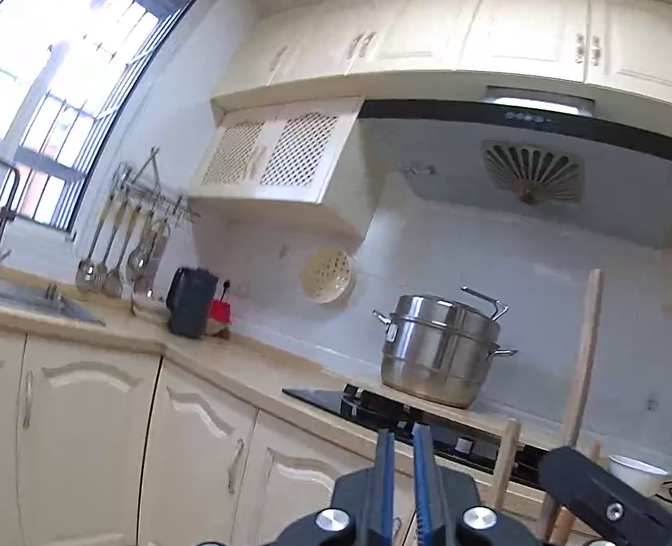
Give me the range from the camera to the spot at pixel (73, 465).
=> approximately 0.810 metres
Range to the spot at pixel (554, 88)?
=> approximately 0.902 metres
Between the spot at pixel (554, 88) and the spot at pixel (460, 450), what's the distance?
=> approximately 0.973 metres
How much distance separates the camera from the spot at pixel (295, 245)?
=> approximately 1.676 metres
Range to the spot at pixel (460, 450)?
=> approximately 0.698 metres
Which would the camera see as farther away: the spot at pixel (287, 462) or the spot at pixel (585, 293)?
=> the spot at pixel (585, 293)
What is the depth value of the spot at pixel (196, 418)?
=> approximately 0.937 metres
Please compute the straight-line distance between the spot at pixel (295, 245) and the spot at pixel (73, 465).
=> approximately 1.187 metres
